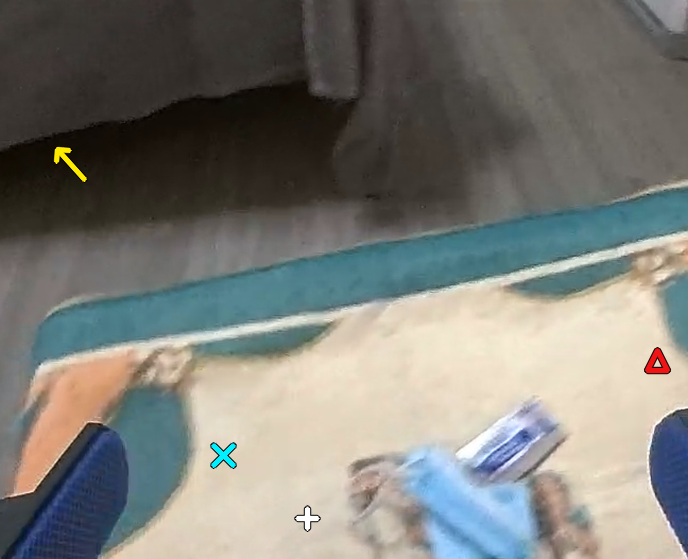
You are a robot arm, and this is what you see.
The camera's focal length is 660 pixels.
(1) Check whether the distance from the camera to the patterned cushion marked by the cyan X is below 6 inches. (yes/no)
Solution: No.
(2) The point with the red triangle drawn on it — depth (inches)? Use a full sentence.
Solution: The scene depth at the point with the red triangle drawn on it is 14.2 inches.
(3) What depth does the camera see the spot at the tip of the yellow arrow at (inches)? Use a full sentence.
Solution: From where the picture was taken, the spot at the tip of the yellow arrow is about 40.7 inches away.
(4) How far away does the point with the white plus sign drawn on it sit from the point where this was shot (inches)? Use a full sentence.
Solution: In camera coordinates, the point with the white plus sign drawn on it has a depth of 13.2 inches.
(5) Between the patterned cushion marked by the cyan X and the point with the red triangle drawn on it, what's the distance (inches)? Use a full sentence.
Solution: Going straight from the patterned cushion marked by the cyan X to the point with the red triangle drawn on it covers 10.3 inches.
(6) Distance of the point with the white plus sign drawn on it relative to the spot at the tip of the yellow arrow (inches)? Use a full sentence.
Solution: The distance of the spot at the tip of the yellow arrow from the point with the white plus sign drawn on it is about 35.9 inches.
